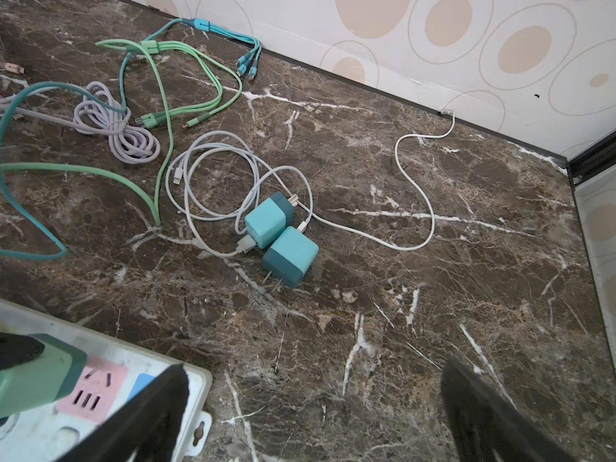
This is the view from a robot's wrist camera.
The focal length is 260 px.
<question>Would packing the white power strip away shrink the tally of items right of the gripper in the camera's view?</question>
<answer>no</answer>
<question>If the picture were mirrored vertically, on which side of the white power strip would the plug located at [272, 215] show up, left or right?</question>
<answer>right</answer>
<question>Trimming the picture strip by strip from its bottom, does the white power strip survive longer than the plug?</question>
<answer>no</answer>
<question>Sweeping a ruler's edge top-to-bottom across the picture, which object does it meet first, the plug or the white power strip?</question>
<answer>the plug</answer>
